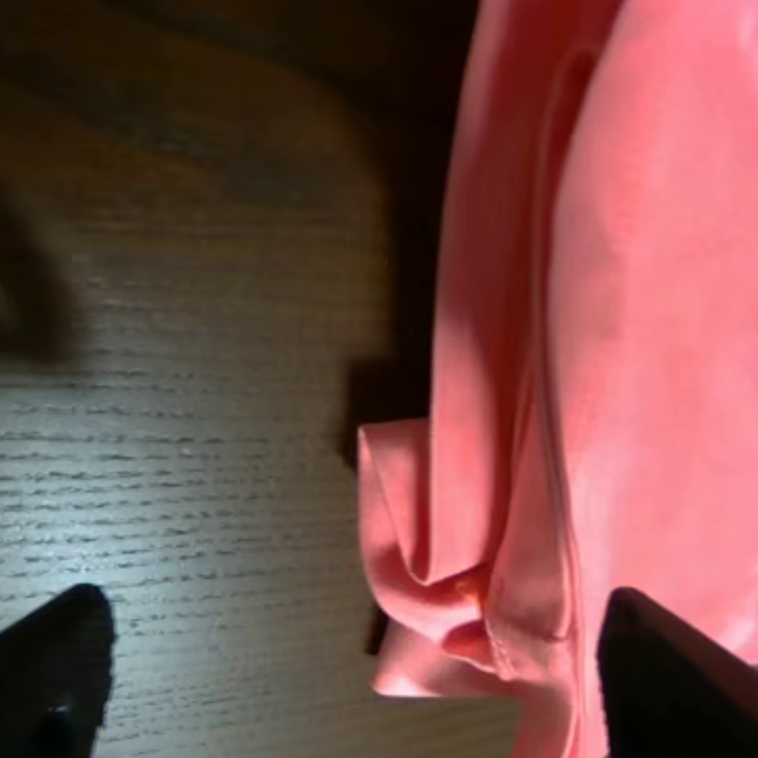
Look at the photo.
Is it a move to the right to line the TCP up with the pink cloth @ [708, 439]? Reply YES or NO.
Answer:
YES
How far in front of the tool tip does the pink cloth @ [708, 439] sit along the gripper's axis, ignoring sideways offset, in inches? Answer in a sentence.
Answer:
Moving straight along its axis, the tool tip reaches the level of the pink cloth @ [708, 439] after 1.6 inches.
